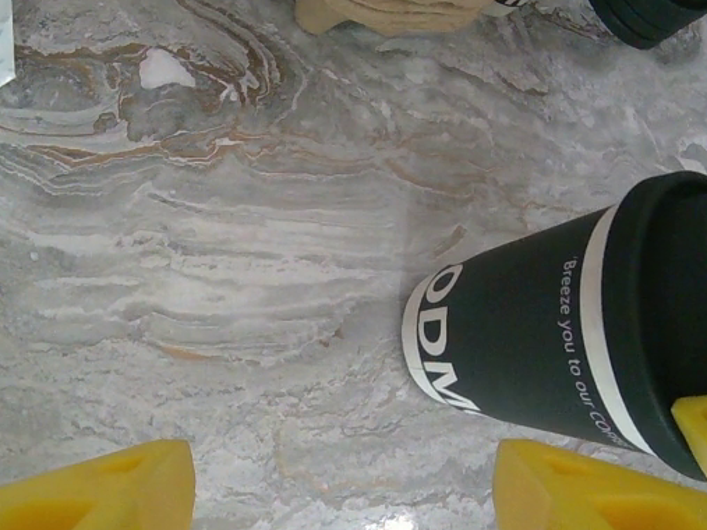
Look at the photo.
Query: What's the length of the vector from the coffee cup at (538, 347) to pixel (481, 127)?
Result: 0.167m.
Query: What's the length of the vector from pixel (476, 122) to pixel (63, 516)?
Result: 0.272m.
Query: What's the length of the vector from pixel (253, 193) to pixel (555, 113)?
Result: 0.204m.
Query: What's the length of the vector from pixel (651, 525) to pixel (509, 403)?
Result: 0.114m.
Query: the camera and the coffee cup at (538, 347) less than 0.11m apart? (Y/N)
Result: N.
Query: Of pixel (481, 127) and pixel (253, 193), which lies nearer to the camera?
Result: Pixel (253, 193).
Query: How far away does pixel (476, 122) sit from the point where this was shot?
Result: 0.296m.
